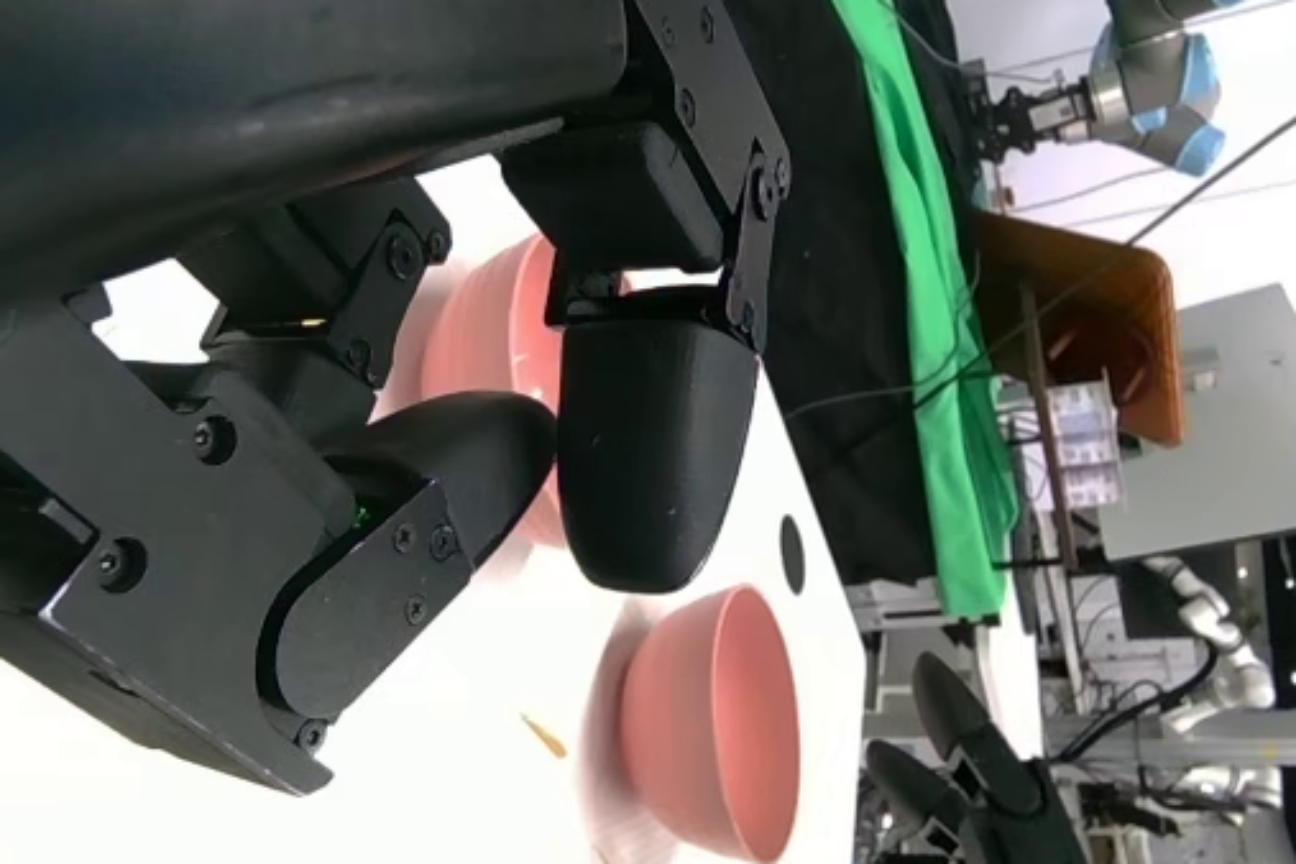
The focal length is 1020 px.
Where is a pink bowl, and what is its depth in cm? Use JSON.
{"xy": [709, 696], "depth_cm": 40.1}
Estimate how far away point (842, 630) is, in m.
0.846
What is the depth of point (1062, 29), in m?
1.964
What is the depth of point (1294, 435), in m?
1.466
